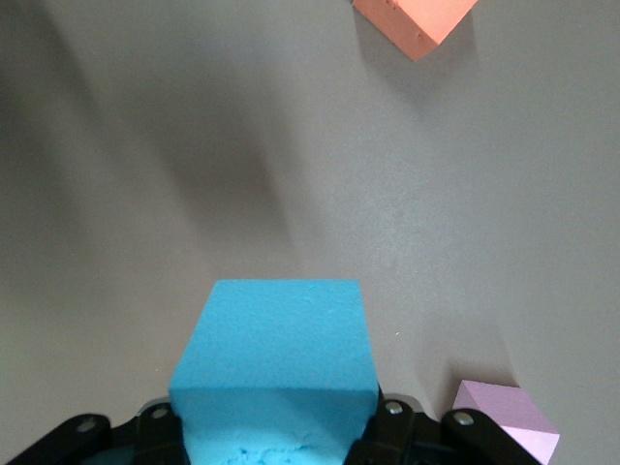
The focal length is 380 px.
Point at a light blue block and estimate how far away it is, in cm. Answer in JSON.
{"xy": [274, 382], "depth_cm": 10.5}
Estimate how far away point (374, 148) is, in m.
0.298
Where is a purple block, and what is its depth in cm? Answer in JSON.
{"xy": [509, 406], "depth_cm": 32.3}
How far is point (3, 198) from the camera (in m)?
0.306
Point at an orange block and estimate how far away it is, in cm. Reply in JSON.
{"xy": [417, 24], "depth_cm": 22.6}
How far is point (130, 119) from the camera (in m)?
0.291
